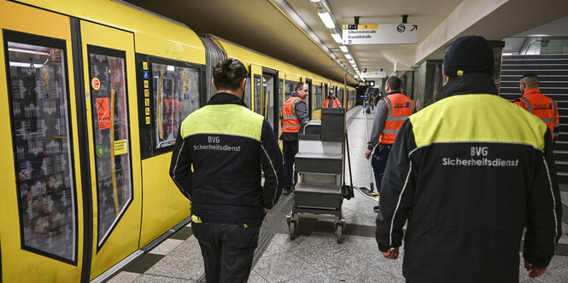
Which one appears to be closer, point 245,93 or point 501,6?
point 501,6

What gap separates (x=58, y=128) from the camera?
2.13 meters

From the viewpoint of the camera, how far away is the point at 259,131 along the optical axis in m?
1.74

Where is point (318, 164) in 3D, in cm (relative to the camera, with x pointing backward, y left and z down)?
(-353, -36, 25)

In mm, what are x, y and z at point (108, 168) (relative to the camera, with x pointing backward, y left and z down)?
(-2564, 1349, 207)

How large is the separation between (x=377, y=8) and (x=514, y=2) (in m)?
2.92

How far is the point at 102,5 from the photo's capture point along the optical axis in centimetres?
253

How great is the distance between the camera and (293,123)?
495 cm

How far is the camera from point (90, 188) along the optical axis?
2.37 m

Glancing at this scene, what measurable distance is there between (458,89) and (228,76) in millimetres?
1100

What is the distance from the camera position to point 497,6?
13.3ft

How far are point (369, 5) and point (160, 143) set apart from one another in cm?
483

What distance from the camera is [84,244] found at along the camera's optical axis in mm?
2338

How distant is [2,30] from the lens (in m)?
1.75

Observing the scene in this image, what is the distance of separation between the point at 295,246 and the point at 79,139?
214cm

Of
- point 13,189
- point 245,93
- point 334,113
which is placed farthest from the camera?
point 245,93

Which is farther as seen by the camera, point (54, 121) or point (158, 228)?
point (158, 228)

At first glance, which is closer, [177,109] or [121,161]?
[121,161]

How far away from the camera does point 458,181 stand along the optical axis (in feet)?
4.21

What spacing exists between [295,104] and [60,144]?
320 cm

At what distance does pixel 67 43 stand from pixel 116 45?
0.46 meters

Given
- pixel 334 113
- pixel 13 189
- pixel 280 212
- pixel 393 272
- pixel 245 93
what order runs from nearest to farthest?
pixel 13 189
pixel 393 272
pixel 334 113
pixel 280 212
pixel 245 93

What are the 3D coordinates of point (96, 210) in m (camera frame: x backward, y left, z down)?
(-2.44, 1.37, 0.51)
